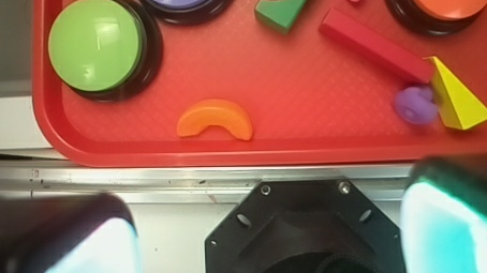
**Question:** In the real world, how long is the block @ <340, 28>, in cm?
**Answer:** 9.5 cm.

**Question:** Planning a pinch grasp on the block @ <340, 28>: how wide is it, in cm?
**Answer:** 1.9 cm.

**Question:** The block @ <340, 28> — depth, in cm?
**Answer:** 26.3 cm.

